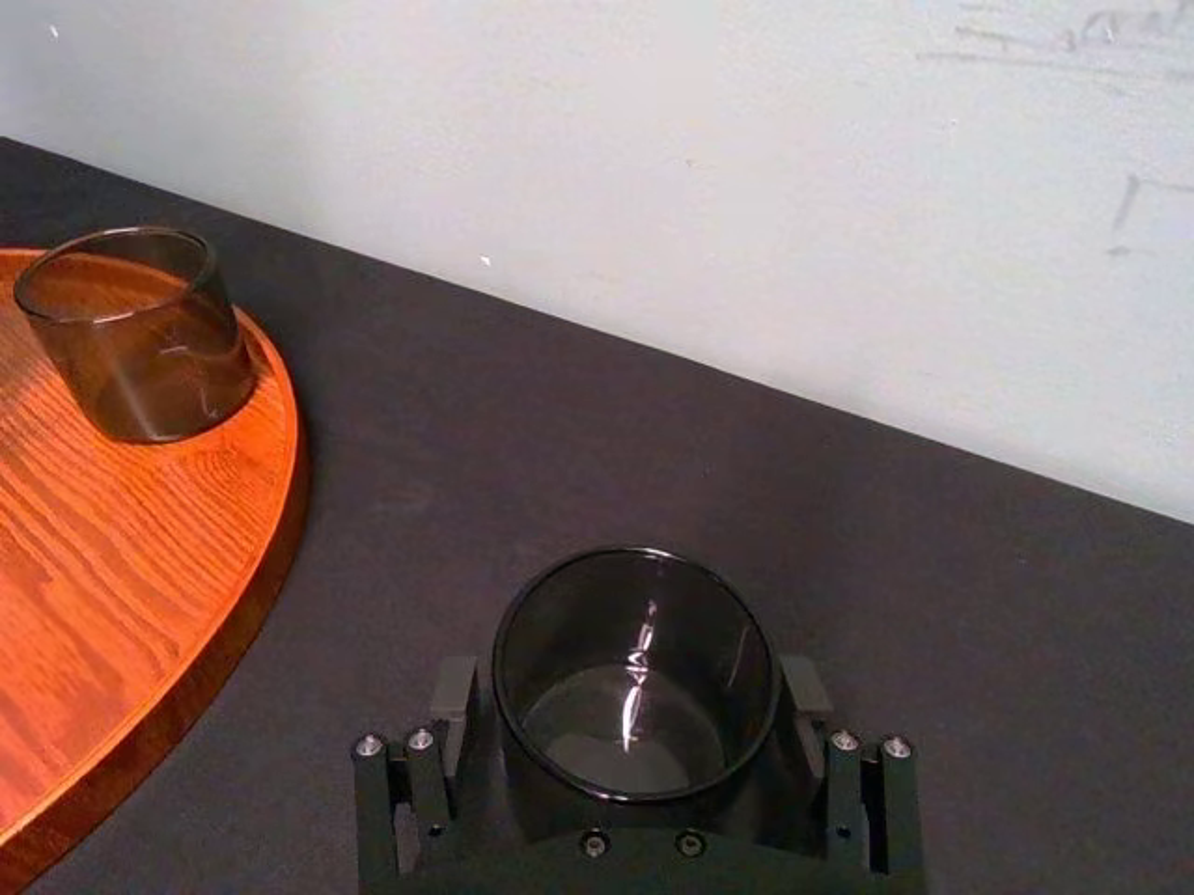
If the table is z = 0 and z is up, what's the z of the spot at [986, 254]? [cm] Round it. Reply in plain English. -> The spot at [986, 254] is 8 centimeters above the table.
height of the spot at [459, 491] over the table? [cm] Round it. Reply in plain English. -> The spot at [459, 491] is 0 centimeters above the table.
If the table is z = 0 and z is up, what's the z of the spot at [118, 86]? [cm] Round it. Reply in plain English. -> Measured up from the table, the spot at [118, 86] is at 6 centimeters.
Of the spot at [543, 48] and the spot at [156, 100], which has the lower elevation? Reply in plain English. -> The one that's lower is the spot at [156, 100].
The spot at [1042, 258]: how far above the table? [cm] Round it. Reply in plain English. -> The spot at [1042, 258] is 9 centimeters above the table.
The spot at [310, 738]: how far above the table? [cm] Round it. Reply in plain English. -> Measured up from the table, the spot at [310, 738] is at 0 centimeters.
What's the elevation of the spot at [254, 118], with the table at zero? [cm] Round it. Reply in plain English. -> The spot at [254, 118] is 6 centimeters above the table.
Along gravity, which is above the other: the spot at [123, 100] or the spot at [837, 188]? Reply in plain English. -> The one that's higher is the spot at [837, 188].
